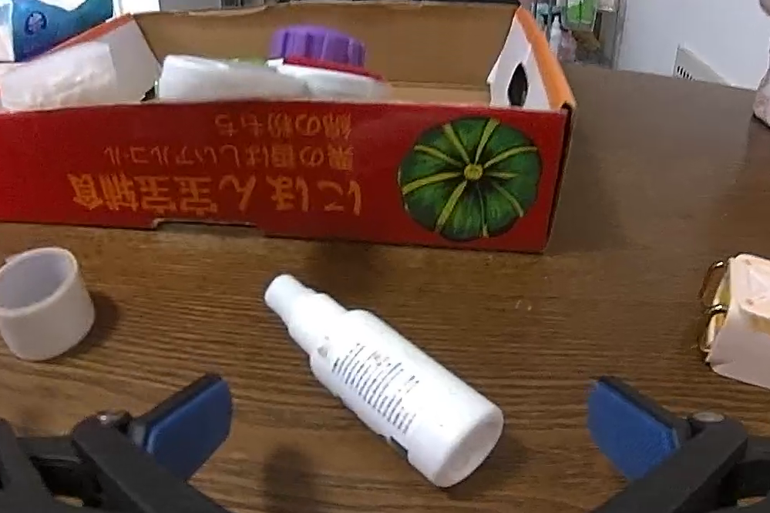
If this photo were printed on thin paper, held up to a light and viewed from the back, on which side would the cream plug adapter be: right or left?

left

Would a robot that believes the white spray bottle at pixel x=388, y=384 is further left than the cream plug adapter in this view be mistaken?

no

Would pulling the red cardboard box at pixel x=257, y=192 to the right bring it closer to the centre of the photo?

yes

